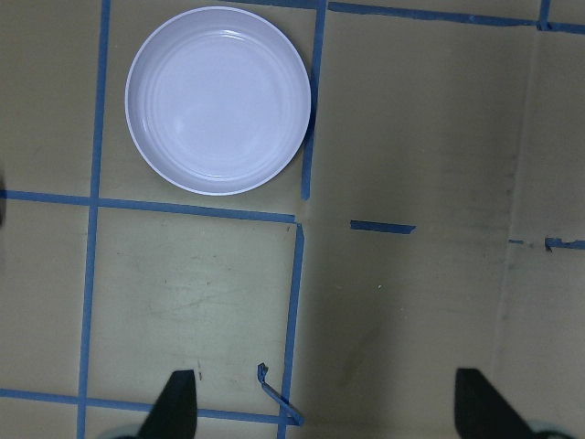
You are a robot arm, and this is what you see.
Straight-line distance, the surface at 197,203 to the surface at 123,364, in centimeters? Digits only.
21.3
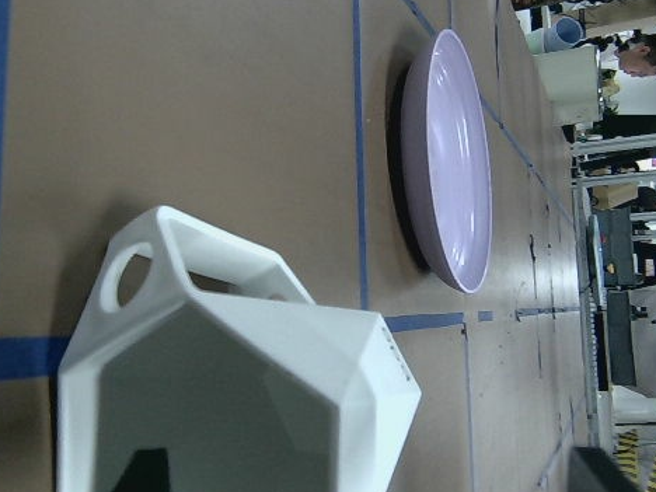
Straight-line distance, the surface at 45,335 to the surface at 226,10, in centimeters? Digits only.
14.8
